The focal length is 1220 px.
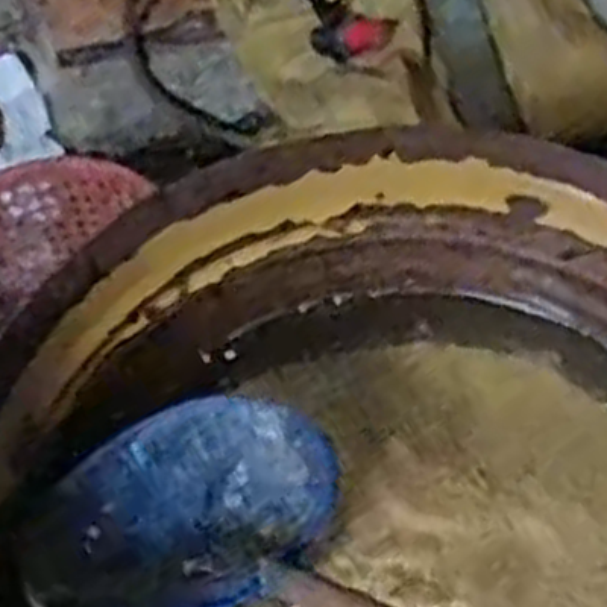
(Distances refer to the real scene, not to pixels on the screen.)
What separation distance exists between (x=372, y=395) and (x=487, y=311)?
0.447 feet

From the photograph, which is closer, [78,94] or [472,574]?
[472,574]

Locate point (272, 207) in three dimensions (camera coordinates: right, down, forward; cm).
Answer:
(-2.3, -7.3, 93.9)

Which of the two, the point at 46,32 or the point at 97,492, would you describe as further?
the point at 46,32

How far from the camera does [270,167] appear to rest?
3.004ft

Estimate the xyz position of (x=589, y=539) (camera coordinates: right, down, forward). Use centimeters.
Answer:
(24.8, 20.5, 103.9)

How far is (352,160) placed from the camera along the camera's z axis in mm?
920

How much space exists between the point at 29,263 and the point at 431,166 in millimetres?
638

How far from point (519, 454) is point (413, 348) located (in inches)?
5.34

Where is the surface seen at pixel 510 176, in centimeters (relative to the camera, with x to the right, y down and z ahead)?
(15.3, -9.3, 90.4)

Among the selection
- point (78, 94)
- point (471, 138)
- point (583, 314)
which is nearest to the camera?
point (471, 138)

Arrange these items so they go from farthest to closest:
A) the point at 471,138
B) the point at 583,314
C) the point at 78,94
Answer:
the point at 78,94
the point at 583,314
the point at 471,138

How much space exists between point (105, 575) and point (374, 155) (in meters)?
0.37

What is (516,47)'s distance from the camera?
1.62 m

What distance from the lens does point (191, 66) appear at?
162.8 cm

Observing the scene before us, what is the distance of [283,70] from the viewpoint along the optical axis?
1.63 m

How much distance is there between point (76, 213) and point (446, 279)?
1.736 ft

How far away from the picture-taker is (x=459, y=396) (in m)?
1.09

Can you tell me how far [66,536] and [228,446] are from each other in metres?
0.14

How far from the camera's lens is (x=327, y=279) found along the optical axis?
1.06 meters

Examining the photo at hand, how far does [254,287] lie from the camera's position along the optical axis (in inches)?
41.74

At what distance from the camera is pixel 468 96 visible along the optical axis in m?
1.61

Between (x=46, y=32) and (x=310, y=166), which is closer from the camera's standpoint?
(x=310, y=166)
